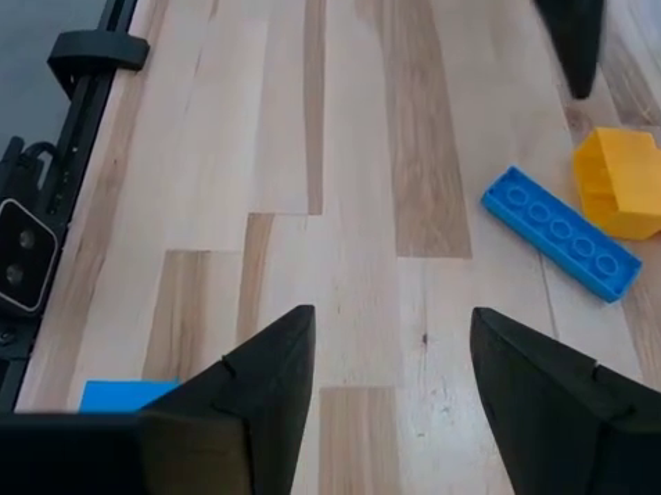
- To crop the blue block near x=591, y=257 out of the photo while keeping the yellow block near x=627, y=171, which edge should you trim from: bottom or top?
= bottom
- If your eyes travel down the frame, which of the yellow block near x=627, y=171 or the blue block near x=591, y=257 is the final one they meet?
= the blue block
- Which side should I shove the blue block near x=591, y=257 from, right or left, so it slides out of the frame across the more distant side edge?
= right
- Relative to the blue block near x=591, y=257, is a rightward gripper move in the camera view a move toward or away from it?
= toward
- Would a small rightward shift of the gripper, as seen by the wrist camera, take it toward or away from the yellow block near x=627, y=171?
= toward
